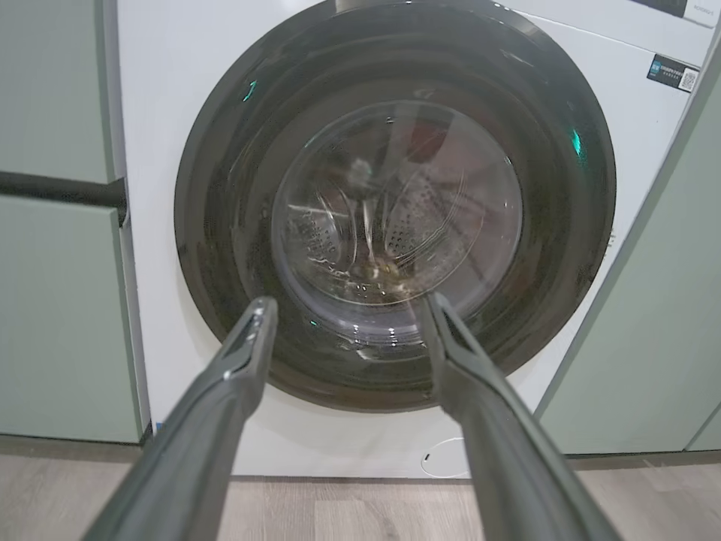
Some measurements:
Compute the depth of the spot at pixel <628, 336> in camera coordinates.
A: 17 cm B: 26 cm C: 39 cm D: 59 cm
D: 59 cm
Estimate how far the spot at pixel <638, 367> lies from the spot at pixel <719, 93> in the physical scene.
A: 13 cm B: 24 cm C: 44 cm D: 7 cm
C: 44 cm
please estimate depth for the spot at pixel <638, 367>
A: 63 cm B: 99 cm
A: 63 cm
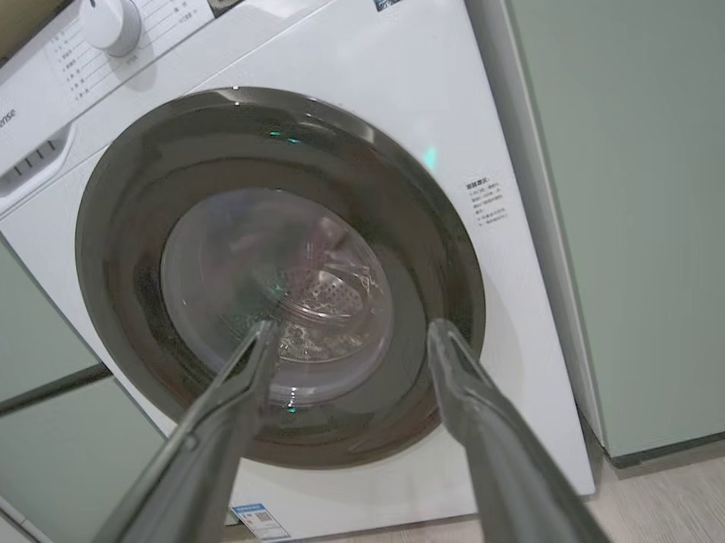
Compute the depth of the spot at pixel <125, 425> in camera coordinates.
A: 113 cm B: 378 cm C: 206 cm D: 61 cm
D: 61 cm
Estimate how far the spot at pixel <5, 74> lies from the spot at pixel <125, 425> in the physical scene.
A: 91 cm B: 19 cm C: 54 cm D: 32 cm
C: 54 cm
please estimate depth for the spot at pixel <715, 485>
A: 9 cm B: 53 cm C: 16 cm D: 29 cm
B: 53 cm
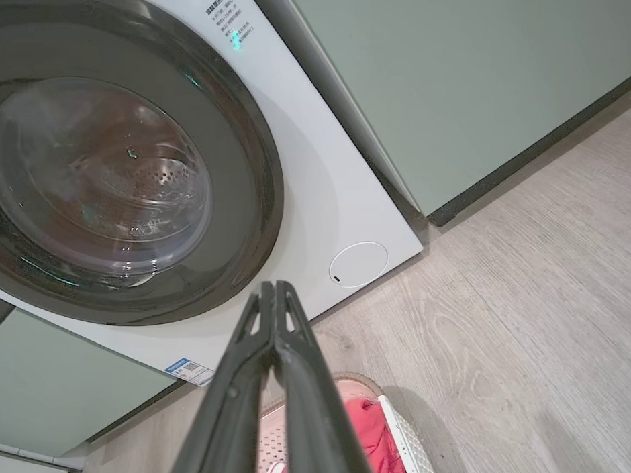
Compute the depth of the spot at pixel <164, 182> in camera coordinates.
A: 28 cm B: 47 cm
B: 47 cm
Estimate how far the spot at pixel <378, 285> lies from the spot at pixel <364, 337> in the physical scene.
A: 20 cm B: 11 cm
B: 11 cm
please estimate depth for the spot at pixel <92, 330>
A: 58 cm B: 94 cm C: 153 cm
A: 58 cm
